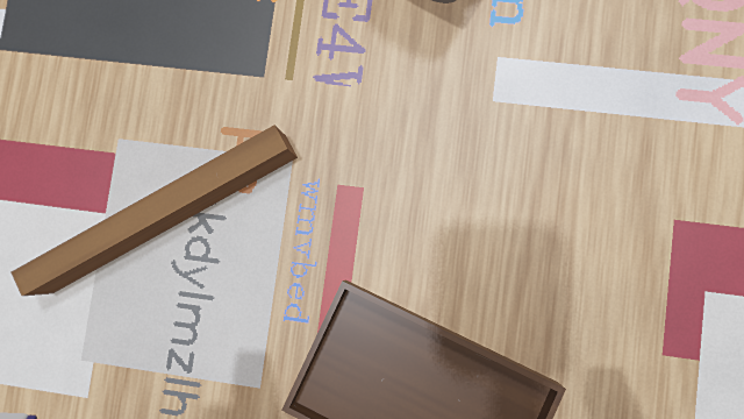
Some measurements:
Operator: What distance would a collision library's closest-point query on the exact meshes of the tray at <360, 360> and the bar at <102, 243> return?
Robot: about 43 millimeters
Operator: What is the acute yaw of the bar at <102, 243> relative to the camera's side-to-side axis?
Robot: about 28 deg
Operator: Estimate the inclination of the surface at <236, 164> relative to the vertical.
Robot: about 90 deg
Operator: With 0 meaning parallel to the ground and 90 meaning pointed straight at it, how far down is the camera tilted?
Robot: about 83 deg
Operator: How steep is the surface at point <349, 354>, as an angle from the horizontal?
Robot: about 0 deg
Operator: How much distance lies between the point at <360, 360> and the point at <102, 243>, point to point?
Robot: about 87 millimeters
